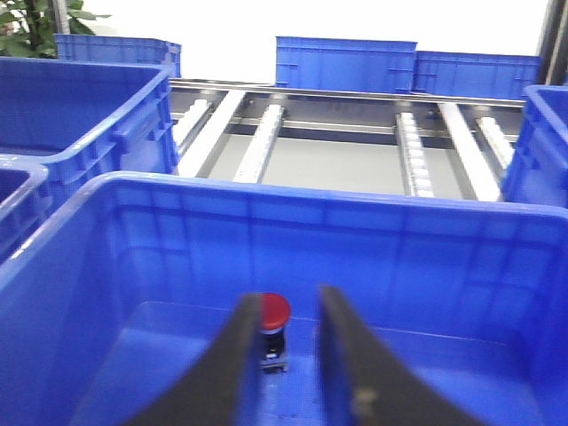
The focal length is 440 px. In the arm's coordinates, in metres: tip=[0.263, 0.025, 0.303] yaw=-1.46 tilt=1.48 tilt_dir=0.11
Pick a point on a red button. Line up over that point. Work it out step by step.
Red button: at (277, 310)
Going straight down, the gripper lands: below the picture
Error right in the picture ≈ -0.003 m
Error up in the picture ≈ 0.214 m
Picture right, in the arm's axes = (cos(yaw), sin(yaw)) = (cos(-1.46), sin(-1.46)) = (0.111, -0.994)
Picture up, in the arm's axes = (-sin(yaw), cos(yaw)) = (0.994, 0.111)
Move = error right × picture right + error up × picture up = -0.003 × (0.111, -0.994) + 0.214 × (0.994, 0.111) = (0.212, 0.027) m
Goal = tip + move = (0.263, 0.025) + (0.212, 0.027) = (0.475, 0.052) m
Length of the move = √(0.212² + 0.027²) = 0.214 m
Lined up before moving (within 0.02 m)? 0.214 ≥ 0.02, so no
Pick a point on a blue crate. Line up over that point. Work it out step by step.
Blue crate: at (129, 280)
Going straight down, the gripper lands: below the picture
Error right in the picture ≈ -0.157 m
Error up in the picture ≈ 0.282 m
Picture right, in the arm's axes = (cos(yaw), sin(yaw)) = (cos(-1.46), sin(-1.46)) = (0.111, -0.994)
Picture up, in the arm's axes = (-sin(yaw), cos(yaw)) = (0.994, 0.111)
Move = error right × picture right + error up × picture up = -0.157 × (0.111, -0.994) + 0.282 × (0.994, 0.111) = (0.263, 0.187) m
Goal = tip + move = (0.263, 0.025) + (0.263, 0.187) = (0.526, 0.212) m
Length of the move = √(0.263² + 0.187²) = 0.323 m
Lined up before moving (within 0.02 m)? 0.323 ≥ 0.02, so no
